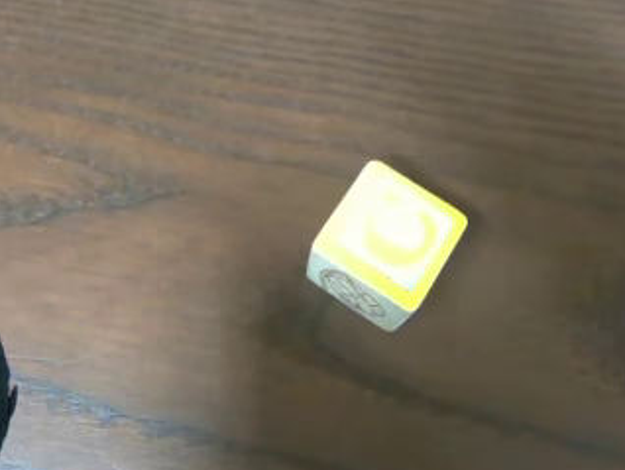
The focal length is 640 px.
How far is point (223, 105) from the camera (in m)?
0.206
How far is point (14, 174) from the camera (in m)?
0.191
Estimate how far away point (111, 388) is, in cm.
16.7
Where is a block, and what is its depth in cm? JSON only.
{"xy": [386, 240], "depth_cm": 15.9}
